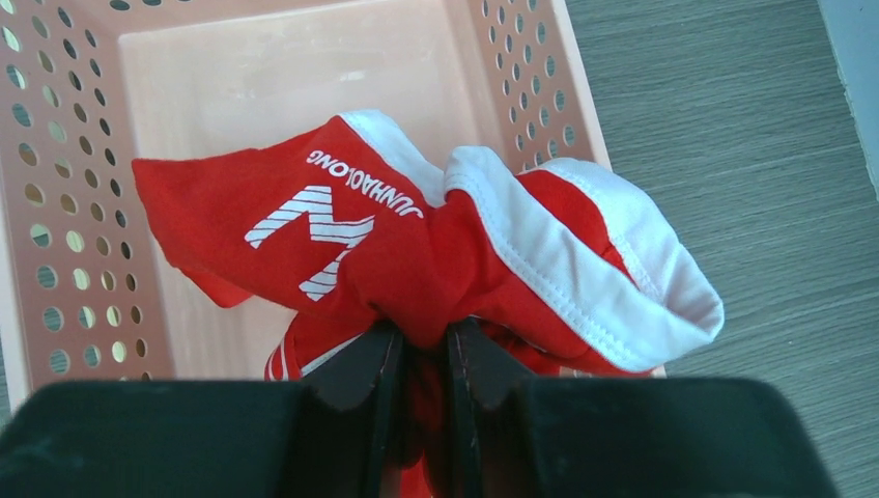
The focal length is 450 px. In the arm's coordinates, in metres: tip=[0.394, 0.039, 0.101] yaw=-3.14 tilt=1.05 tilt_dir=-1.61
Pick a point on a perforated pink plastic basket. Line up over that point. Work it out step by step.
Perforated pink plastic basket: pixel (153, 78)
Going straight down, the gripper lands at: (425, 308)
Offset right in the image: about -0.139 m
Offset up in the image: about 0.123 m
Image right, in the arm's axes = (cos(yaw), sin(yaw)) = (cos(-3.14), sin(-3.14)) = (-1.000, -0.002)
Image up, in the arm's axes = (-sin(yaw), cos(yaw)) = (0.002, -1.000)
Move = offset right * image right + offset up * image up = -0.139 * (-1.000, -0.002) + 0.123 * (0.002, -1.000) = (0.139, -0.123) m
Goal = tip + move = (0.394, 0.039) + (0.139, -0.123) = (0.533, -0.084) m
Distance to move = sqrt(0.139^2 + (-0.123)^2) = 0.186 m
Lined up before the move (within 0.02 m)? 0.186 >= 0.02, so no
